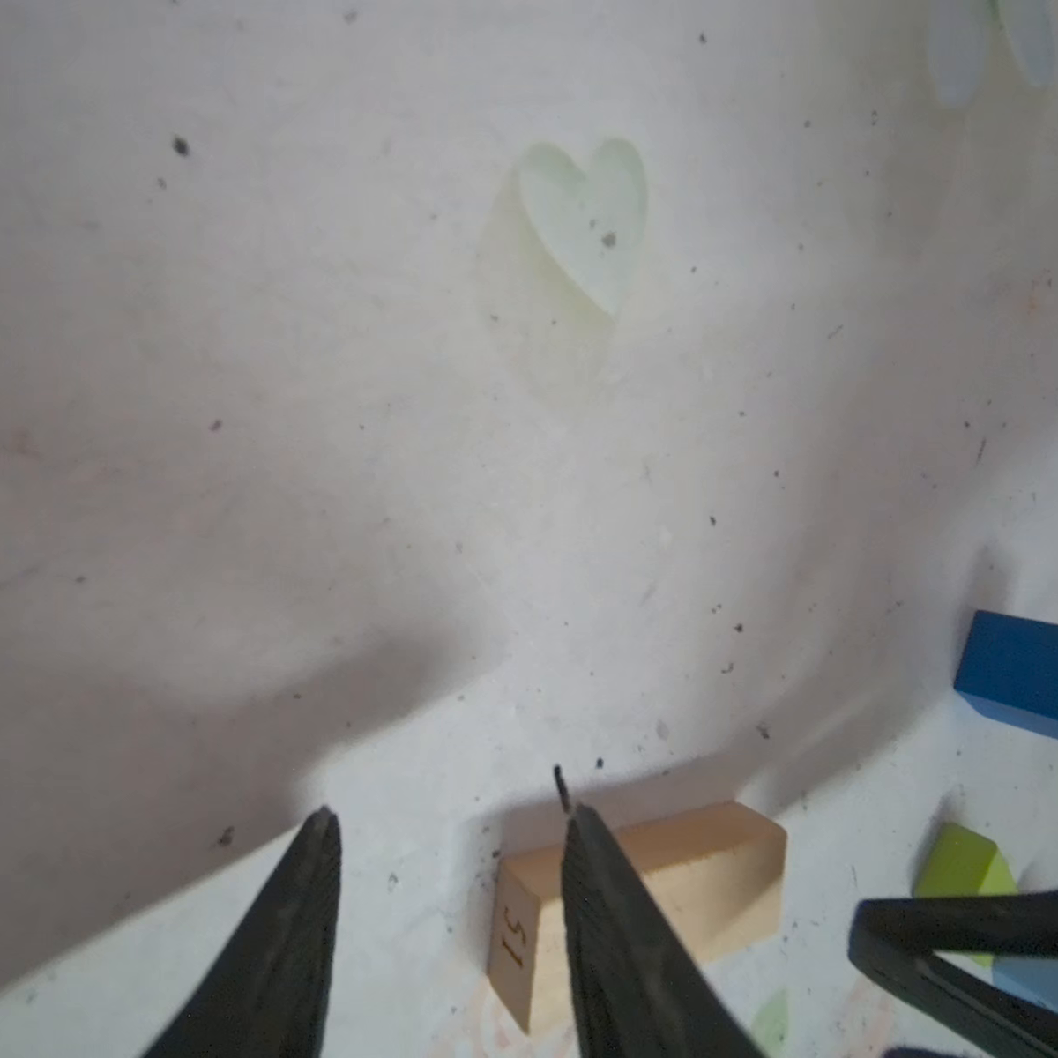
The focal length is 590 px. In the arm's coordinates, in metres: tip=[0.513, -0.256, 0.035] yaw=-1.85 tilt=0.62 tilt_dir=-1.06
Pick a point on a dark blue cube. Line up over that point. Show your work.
Dark blue cube: at (1037, 674)
Where the gripper would land: (403, 795)
Offset right in the picture: about 0.218 m
Offset up in the picture: about -0.004 m
Picture right, in the arm's axes = (cos(yaw), sin(yaw)) = (cos(-1.85), sin(-1.85)) = (-0.276, -0.961)
Picture up, in the arm's axes = (-sin(yaw), cos(yaw)) = (0.961, -0.276)
Move = offset right * picture right + offset up * picture up = 0.218 * (-0.276, -0.961) + (-0.004) * (0.961, -0.276) = (-0.064, -0.208) m
Target = tip + move = (0.513, -0.256) + (-0.064, -0.208) = (0.449, -0.464) m
Length of the move = sqrt((-0.064)^2 + (-0.208)^2) = 0.218 m
Lined up before moving (within 0.02 m)? 0.218 >= 0.02, so no
